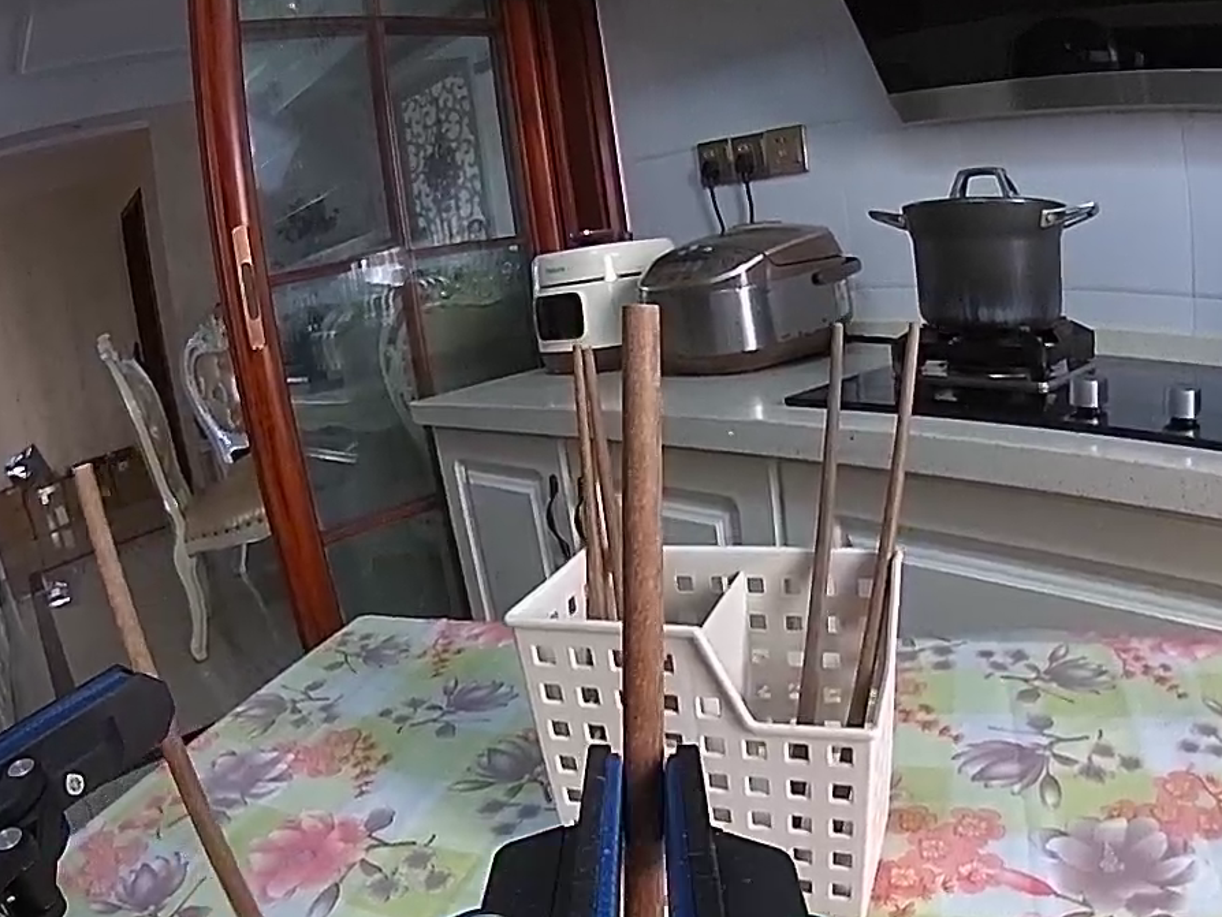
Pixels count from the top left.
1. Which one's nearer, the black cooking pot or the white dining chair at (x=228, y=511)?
The black cooking pot.
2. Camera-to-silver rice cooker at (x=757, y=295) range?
117.2 cm.
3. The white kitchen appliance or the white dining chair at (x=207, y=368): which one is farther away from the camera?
The white dining chair.
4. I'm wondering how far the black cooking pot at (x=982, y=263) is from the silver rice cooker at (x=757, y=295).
37.4 cm.
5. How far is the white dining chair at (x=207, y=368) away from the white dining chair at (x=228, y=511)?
99.7 cm.
